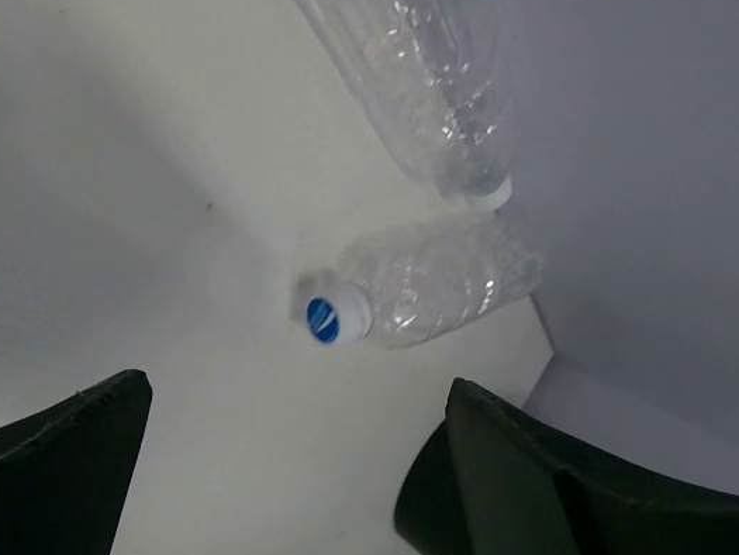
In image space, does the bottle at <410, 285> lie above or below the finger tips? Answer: above
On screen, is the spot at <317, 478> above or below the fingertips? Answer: below
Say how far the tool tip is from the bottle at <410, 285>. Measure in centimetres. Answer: 17.2 centimetres
